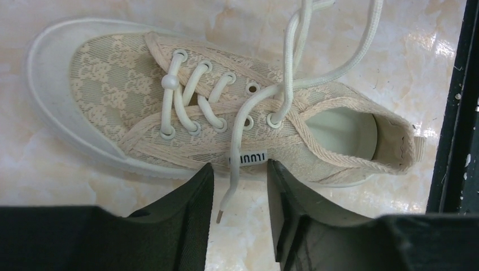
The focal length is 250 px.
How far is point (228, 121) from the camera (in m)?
0.139
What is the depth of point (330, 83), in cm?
15.6
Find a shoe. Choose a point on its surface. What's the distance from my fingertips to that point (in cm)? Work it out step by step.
Where the fingertips would meet: at (243, 167), depth ≈ 14.9 cm
Shoe: at (112, 69), depth ≈ 14.4 cm
Forward = object depth - fingertip depth = 14.4 - 14.9 = -0.5 cm
Right of the fingertips ≈ -7.8 cm
Down from the fingertips ≈ -5.9 cm
Distance = √(forward² + right² + down²) = √((-0.5)² + (-7.8)² + (-5.9)²) = 9.8 cm
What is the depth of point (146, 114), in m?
0.156
